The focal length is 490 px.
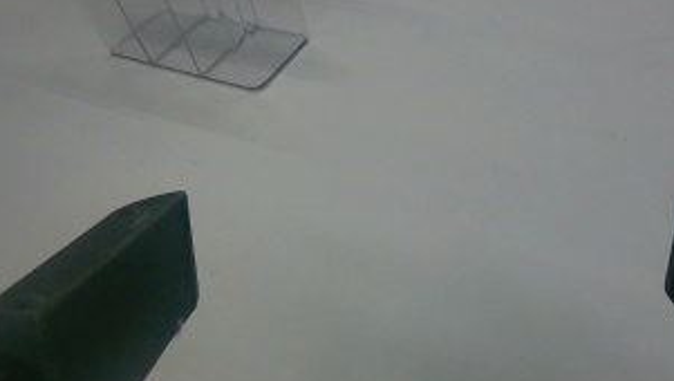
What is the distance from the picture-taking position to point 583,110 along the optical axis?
0.233 meters

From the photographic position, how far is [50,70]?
0.333m

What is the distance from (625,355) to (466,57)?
17.8 cm

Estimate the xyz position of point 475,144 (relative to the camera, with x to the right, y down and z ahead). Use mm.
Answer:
(67, -22, 230)

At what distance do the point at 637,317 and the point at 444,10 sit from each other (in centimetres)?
22.1

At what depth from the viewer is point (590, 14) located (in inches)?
11.15

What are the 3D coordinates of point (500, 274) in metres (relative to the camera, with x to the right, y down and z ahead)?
(0.064, 0.033, 0.185)

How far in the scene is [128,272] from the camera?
0.244 feet

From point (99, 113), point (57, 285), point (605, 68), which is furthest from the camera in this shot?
point (99, 113)

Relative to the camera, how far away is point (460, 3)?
0.312m

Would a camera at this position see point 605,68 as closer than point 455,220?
No

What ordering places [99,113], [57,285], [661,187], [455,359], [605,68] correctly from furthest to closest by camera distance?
[99,113] > [605,68] > [661,187] > [455,359] > [57,285]

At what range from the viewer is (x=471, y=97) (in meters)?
0.252

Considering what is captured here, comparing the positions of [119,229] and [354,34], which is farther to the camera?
[354,34]

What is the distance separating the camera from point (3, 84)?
12.98 inches

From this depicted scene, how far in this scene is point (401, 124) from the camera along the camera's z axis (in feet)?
0.811

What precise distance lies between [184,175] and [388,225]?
107 millimetres

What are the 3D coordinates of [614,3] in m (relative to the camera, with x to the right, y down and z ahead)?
(0.174, -0.118, 0.286)

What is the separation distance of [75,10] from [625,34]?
38.9cm

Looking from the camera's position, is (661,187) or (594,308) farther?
(661,187)

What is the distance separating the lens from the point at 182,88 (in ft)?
0.974

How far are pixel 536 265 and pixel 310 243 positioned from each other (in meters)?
0.093

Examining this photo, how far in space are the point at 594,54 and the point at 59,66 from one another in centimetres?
33.5
